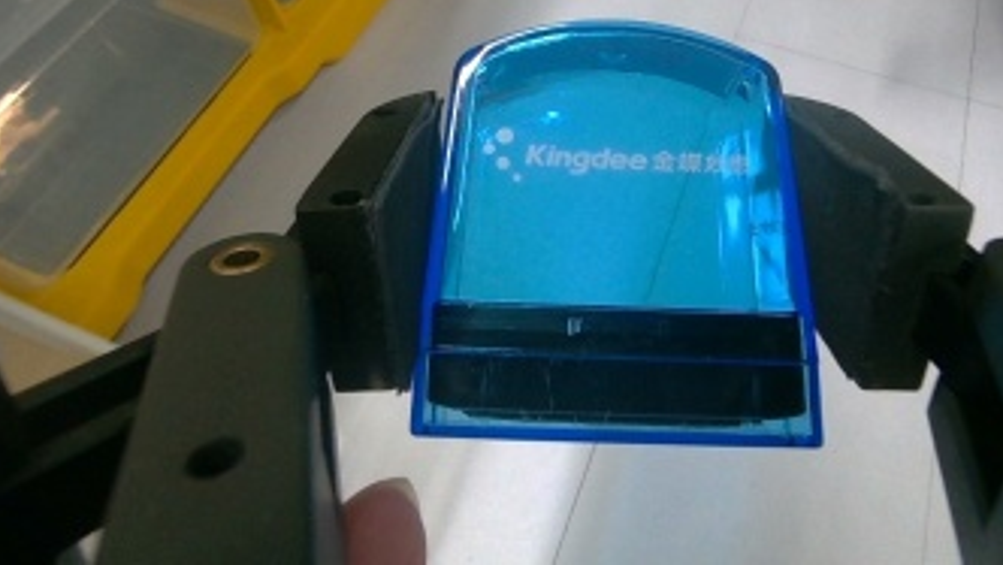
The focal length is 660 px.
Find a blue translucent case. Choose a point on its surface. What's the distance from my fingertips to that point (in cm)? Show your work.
Where the fingertips would meet: at (590, 174), depth ≈ 10.8 cm
Blue translucent case: at (620, 330), depth ≈ 7.7 cm
Ahead = object depth - fingertip depth = 7.7 - 10.8 = -3.1 cm
Right of the fingertips ≈ 0.2 cm
Down from the fingertips ≈ 2.0 cm
Total distance = √(ahead² + right² + down²) = √((-3.1)² + 0.2² + 2.0²) = 3.7 cm
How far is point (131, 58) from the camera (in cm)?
20.5
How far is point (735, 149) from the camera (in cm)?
8.9
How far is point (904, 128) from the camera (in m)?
0.247
